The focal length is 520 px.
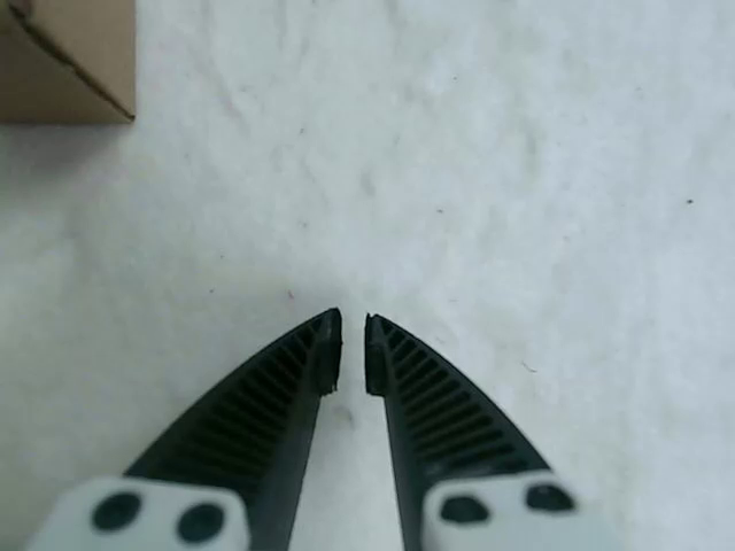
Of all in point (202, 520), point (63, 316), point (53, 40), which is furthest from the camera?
point (63, 316)

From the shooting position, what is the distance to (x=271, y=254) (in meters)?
0.172

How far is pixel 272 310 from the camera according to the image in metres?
0.170

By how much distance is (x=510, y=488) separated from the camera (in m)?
0.082

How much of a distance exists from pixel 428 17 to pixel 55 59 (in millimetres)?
122

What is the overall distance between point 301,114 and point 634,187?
0.124 m

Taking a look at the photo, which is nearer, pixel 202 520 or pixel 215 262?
pixel 202 520

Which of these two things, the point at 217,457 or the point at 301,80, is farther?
the point at 301,80

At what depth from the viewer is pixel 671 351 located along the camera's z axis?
0.188m

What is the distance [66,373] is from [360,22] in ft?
0.494

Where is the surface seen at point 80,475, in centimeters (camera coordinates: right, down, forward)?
(-8.5, 6.3, 15.9)

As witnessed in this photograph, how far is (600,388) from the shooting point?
184mm

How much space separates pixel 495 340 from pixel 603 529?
10.7 centimetres

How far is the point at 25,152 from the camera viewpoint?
0.547ft

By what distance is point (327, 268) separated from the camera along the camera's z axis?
17.4 centimetres

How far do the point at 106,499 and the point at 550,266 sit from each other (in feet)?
0.509

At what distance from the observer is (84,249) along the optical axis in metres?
0.168

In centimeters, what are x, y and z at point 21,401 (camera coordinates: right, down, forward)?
(-10.4, 4.0, 16.0)

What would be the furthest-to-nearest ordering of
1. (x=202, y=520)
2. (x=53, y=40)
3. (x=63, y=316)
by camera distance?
(x=63, y=316)
(x=53, y=40)
(x=202, y=520)

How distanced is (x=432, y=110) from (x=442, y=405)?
0.379ft

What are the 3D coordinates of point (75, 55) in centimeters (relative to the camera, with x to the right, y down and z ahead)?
(-6.8, -5.1, 12.5)

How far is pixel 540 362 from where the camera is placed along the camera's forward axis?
182mm
